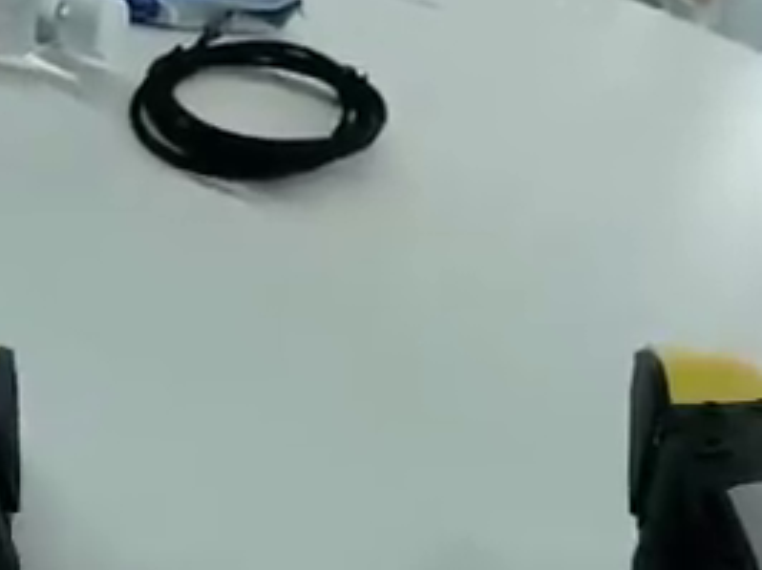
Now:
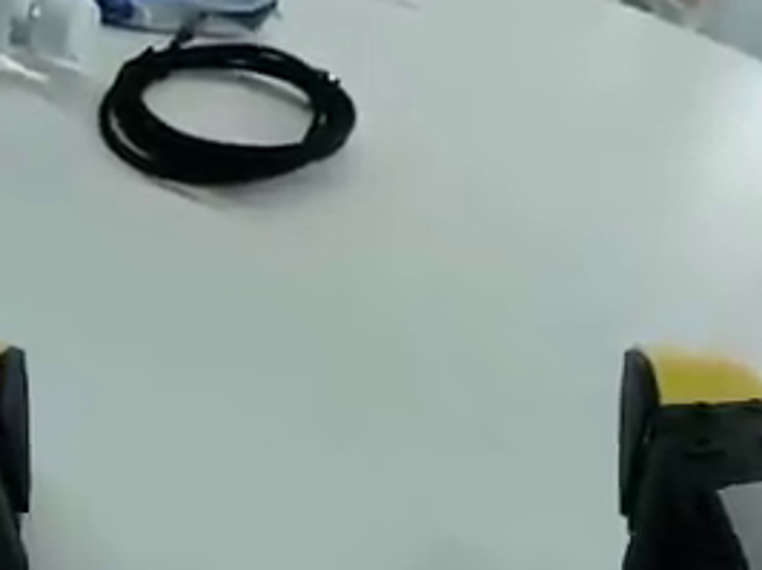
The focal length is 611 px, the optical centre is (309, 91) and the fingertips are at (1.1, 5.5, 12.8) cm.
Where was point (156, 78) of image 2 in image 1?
[185, 75]
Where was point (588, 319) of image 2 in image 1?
[599, 317]
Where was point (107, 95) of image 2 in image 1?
[137, 92]
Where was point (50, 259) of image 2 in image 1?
[84, 254]
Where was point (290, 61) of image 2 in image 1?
[317, 58]
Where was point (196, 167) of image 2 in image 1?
[229, 161]
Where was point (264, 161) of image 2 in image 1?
[296, 156]
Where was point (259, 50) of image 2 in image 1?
[285, 47]
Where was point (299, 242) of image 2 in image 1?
[326, 237]
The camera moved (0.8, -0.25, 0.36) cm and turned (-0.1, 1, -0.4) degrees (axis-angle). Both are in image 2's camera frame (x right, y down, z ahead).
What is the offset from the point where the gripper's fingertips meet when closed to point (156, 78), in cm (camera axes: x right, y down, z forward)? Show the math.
Match in image 1: (185, 75)
Lens distortion: too large to triangulate
Depth by eye ≈ 30.8 cm
Right of the camera ≈ -7.9 cm
Down from the camera ≈ -0.7 cm
Offset = (right, down, depth) − fingertips = (-7.9, -0.7, 30.8) − (1.1, 5.5, 12.8) = (-9.0, -6.2, 18.0) cm
Would the fingertips close on that exact spot? no
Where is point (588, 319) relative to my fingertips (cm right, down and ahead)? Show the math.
Match in image 1: (599, 317)
Lens distortion: too large to triangulate
Depth by eye ≈ 21.4 cm
Right of the camera ≈ 11.2 cm
Down from the camera ≈ 9.1 cm
Offset = (right, down, depth) − fingertips = (11.2, 9.1, 21.4) − (1.1, 5.5, 12.8) = (10.1, 3.6, 8.6) cm
Would the fingertips close on that exact spot? no
